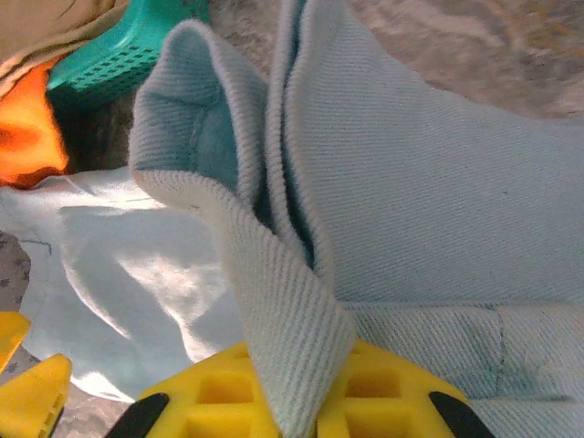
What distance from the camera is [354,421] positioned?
0.058 metres

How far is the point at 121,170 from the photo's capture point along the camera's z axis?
0.977ft

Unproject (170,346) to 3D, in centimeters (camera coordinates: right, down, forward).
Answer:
(-11.2, 11.6, 32.3)

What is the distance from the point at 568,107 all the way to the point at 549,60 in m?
0.029

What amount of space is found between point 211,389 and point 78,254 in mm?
340

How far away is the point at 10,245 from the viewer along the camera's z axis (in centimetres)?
48.6

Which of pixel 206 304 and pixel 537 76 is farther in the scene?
pixel 206 304

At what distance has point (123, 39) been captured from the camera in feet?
0.699

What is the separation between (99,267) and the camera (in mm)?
342

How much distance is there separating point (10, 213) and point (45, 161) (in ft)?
0.338

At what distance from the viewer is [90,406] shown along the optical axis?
0.416 metres

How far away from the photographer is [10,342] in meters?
0.195

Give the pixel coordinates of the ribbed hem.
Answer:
(274,301)

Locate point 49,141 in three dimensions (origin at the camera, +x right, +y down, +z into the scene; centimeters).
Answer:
(-19.3, -6.1, 27.9)

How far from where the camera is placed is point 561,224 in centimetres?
17.0

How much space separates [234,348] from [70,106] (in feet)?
1.127

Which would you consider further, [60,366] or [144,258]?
[144,258]

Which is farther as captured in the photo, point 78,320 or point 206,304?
point 78,320
